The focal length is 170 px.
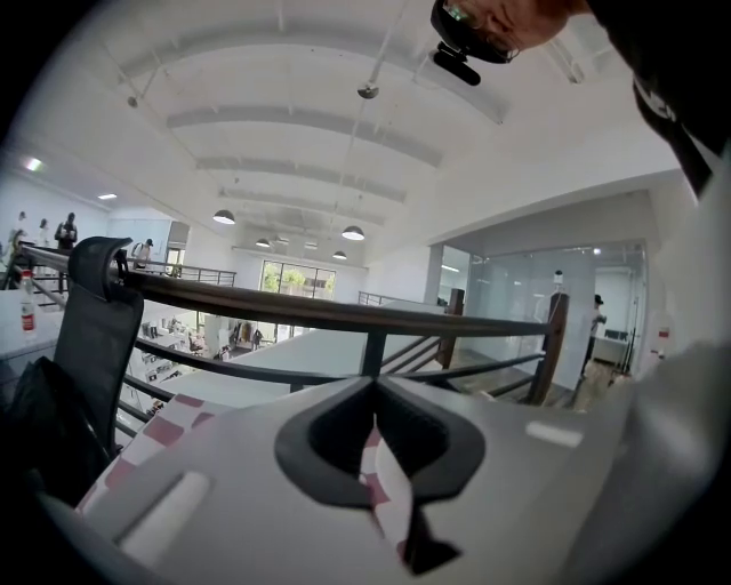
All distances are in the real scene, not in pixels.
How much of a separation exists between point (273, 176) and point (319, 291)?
10.344 ft

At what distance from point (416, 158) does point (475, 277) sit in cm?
288.0

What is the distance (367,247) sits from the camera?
5232 millimetres

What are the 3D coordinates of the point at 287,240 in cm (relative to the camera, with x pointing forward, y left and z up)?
(481.3, 243.8, 158.6)

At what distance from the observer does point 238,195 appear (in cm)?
355.0

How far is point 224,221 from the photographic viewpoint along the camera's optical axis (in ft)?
8.824

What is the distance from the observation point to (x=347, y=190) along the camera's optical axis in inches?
139.47

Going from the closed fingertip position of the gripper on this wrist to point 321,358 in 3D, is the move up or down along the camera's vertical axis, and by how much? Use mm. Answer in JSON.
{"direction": "down", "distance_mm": 638}

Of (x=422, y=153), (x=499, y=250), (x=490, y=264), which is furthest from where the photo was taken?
(x=490, y=264)

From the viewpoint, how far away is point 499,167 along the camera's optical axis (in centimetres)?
147.4

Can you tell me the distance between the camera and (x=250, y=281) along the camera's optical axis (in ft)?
14.567

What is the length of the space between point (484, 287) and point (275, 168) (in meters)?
5.379

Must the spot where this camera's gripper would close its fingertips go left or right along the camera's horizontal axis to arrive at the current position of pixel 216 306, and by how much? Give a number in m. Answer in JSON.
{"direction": "left", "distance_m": 0.391}

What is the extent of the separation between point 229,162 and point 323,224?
9.471 feet

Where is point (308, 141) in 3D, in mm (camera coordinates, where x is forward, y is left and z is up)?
(2375, 1044, 2678)

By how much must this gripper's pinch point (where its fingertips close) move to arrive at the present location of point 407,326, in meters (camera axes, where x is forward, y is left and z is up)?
(0.398, -0.109, -0.046)

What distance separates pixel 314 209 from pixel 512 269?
4.833 metres

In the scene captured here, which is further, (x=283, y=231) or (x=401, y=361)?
(x=283, y=231)

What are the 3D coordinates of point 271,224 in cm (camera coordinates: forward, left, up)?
(452.7, 286.4, 203.0)

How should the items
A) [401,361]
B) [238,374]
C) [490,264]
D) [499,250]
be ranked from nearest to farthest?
1. [238,374]
2. [401,361]
3. [499,250]
4. [490,264]

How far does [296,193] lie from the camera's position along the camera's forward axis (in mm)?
3728

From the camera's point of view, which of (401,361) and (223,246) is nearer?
(401,361)

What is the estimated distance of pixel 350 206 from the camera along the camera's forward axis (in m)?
4.152

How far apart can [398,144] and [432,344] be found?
323.1cm

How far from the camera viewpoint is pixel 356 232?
341.0cm

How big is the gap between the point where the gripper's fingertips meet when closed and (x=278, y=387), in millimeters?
1862

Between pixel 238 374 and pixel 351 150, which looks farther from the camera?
pixel 351 150
